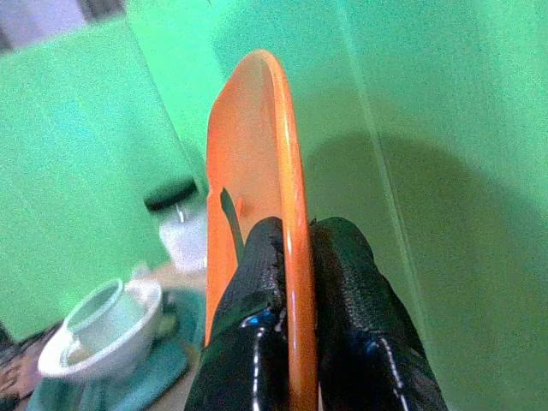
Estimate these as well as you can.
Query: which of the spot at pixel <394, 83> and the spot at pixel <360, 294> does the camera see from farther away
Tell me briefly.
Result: It's the spot at pixel <394, 83>.
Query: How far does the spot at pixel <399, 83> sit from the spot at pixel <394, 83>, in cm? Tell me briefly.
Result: 0.3 centimeters
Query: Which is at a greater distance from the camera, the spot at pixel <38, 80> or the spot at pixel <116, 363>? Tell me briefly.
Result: Farther: the spot at pixel <38, 80>
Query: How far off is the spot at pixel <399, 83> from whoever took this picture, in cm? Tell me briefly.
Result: The depth is 14.8 centimeters.
